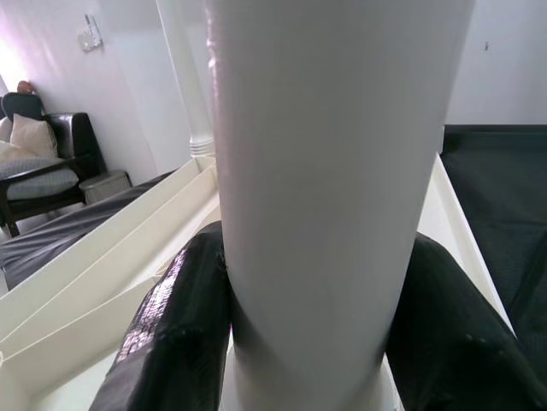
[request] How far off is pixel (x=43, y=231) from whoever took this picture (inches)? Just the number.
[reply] 19.9
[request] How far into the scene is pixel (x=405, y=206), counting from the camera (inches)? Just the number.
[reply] 2.2
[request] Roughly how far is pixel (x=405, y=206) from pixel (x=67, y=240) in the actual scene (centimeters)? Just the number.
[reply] 50.2
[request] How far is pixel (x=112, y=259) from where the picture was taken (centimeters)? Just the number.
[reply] 29.8
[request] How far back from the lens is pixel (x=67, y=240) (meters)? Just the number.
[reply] 0.456
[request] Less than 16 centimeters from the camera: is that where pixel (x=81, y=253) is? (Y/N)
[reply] N
